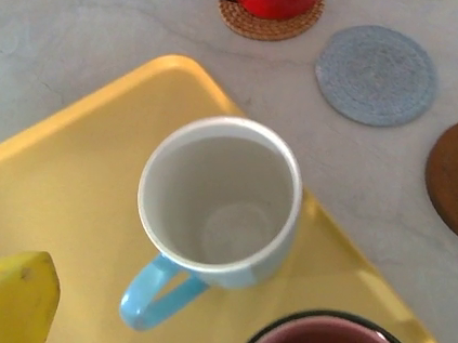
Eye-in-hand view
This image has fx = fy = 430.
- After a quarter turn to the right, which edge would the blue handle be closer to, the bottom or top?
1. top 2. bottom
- 1. top
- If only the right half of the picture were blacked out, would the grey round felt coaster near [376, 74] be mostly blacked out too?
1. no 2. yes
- 2. yes
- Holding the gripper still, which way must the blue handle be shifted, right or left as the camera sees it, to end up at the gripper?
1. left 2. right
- 2. right
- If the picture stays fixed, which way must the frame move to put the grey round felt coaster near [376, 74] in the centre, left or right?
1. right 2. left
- 1. right
